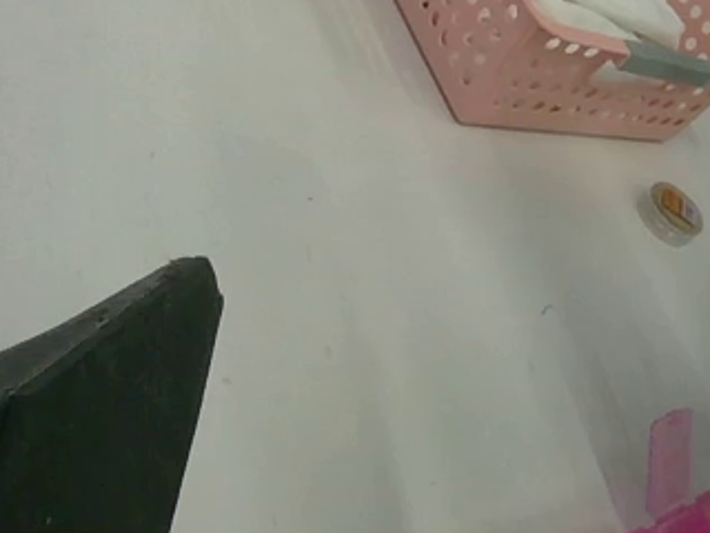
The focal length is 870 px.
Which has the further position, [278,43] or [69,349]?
[278,43]

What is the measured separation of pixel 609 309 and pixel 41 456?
0.37 m

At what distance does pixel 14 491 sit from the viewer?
92 mm

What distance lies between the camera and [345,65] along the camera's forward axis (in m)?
0.45

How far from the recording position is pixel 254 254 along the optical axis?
34.8cm

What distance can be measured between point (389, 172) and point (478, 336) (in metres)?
0.09

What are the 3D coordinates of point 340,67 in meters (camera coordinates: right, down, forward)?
(-0.007, -0.103, 0.444)

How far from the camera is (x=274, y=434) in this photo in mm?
308

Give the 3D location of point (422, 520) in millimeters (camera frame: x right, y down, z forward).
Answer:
(25, 88, 315)

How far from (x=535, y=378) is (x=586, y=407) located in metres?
0.03

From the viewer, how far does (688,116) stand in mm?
536

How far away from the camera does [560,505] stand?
1.135 ft

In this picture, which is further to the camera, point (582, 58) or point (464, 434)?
point (582, 58)

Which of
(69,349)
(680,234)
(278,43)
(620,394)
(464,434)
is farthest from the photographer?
(680,234)

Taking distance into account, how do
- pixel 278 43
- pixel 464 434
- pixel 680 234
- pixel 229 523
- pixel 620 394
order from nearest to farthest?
pixel 229 523
pixel 464 434
pixel 620 394
pixel 278 43
pixel 680 234

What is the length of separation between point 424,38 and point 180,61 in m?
0.15

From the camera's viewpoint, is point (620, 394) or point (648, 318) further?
point (648, 318)

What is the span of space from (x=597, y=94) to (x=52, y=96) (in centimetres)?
28.5

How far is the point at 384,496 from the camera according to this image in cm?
31.3

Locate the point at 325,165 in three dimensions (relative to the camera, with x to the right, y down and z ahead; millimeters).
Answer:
(-13, -46, 395)

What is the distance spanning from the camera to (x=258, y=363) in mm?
322

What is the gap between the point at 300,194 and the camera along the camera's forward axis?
0.38 metres

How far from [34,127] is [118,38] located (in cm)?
6.8
